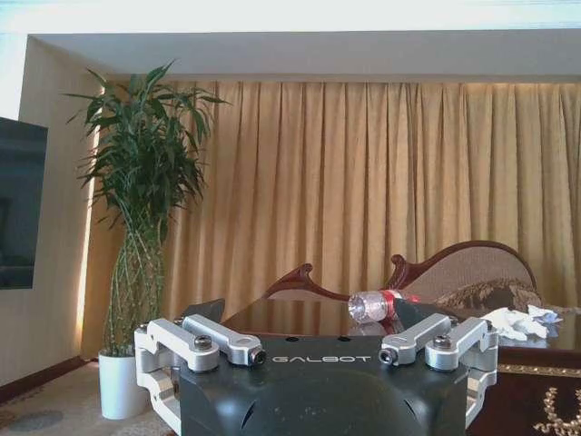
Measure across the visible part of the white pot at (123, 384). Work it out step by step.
True size ~ 34.1 cm
Edge pixels: (122, 357), (126, 418)
Size in pixels = sqrt((126 - 122)**2 + (418 - 357)**2) = 61 px
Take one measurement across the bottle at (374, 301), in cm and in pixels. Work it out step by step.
True size ~ 6.8 cm
Edge pixels: (373, 290), (377, 321)
Size in pixels = sqrt((377 - 373)**2 + (321 - 290)**2) = 31 px
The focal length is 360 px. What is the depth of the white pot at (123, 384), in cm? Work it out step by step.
Distance = focal length * true size / size in pixels = 360 * 34.1 / 61 = 201.2 cm
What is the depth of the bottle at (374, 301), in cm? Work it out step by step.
Distance = focal length * true size / size in pixels = 360 * 6.8 / 31 = 79.0 cm
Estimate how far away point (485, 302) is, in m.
1.829
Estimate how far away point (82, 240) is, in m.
2.765
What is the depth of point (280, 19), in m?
2.077
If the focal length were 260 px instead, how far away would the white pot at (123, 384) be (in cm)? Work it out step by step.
Distance = focal length * true size / size in pixels = 260 * 34.1 / 61 = 145.3 cm
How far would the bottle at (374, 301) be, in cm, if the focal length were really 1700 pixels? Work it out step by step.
Distance = focal length * true size / size in pixels = 1700 * 6.8 / 31 = 372.9 cm
